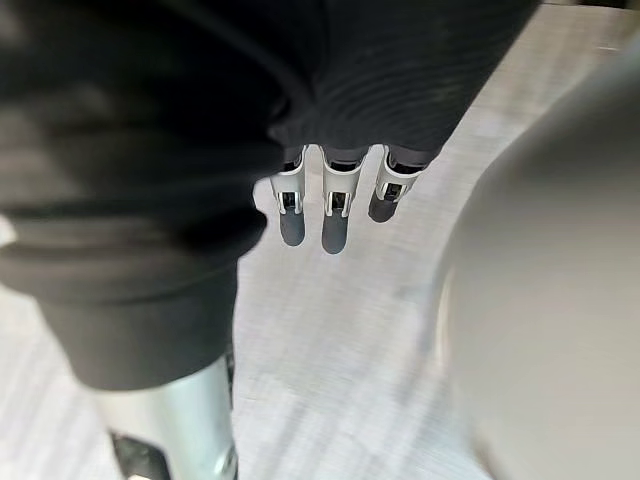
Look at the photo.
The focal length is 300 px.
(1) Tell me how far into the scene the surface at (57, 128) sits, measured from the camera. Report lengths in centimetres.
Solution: Close to 3.9 cm.
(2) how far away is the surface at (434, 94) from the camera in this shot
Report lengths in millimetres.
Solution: The surface at (434, 94) sits about 70 mm away.
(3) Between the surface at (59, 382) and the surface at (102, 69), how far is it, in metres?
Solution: Approximately 1.318 m.
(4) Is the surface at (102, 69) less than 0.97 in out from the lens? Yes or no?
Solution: No.
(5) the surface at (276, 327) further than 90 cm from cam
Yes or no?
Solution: No.
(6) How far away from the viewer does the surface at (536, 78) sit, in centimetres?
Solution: About 53.0 cm from the camera.
